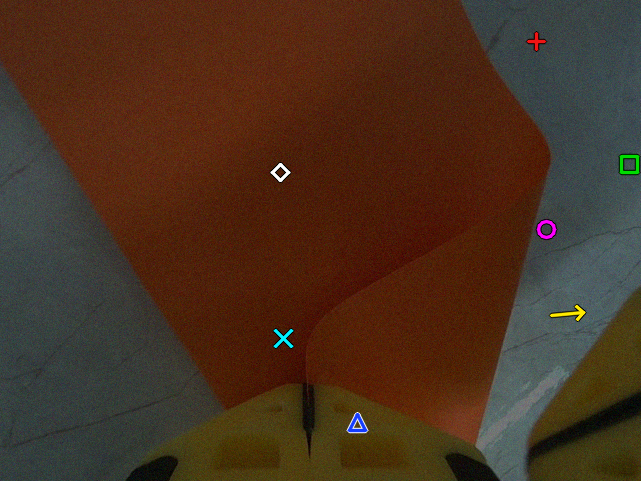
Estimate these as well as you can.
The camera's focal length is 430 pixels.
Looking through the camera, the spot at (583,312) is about 12.6 cm away.
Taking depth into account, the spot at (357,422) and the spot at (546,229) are 8.0 cm apart.
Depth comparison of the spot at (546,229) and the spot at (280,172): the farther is the spot at (546,229).
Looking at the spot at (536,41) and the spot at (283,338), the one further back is the spot at (536,41).
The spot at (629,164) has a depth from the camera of 13.0 cm.
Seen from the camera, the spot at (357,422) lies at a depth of 7.3 cm.
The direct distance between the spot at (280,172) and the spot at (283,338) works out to 3.6 cm.
